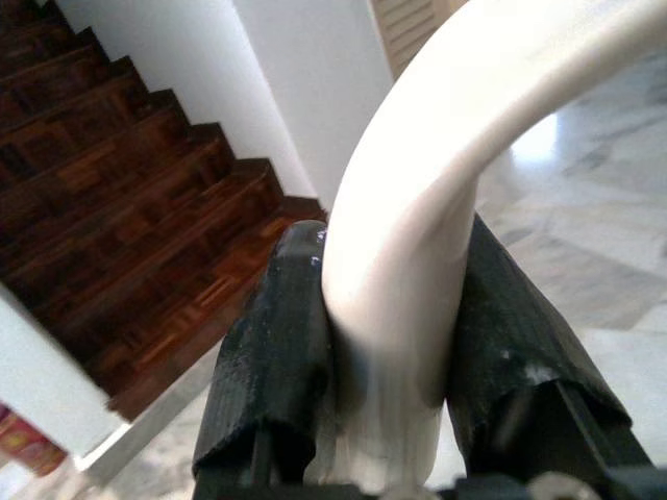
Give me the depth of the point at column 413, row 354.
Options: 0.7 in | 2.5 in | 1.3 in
2.5 in
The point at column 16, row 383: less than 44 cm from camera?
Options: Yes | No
No
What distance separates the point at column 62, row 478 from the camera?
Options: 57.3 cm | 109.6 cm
109.6 cm
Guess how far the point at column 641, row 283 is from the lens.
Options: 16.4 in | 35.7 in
35.7 in
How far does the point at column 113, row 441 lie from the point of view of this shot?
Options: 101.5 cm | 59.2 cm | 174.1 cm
101.5 cm
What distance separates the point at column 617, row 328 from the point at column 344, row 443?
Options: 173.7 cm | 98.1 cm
98.1 cm
